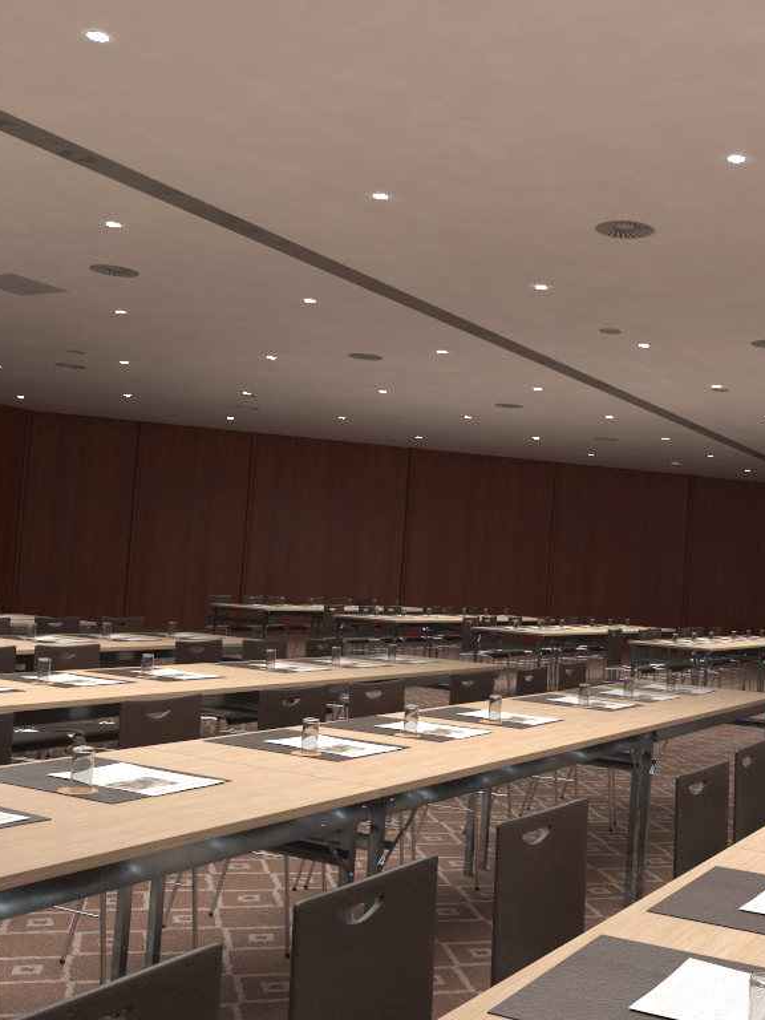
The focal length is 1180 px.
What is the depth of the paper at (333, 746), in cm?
415.6
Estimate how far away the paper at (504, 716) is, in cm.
532.8
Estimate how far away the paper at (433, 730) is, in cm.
475.6
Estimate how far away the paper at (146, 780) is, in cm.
331.1
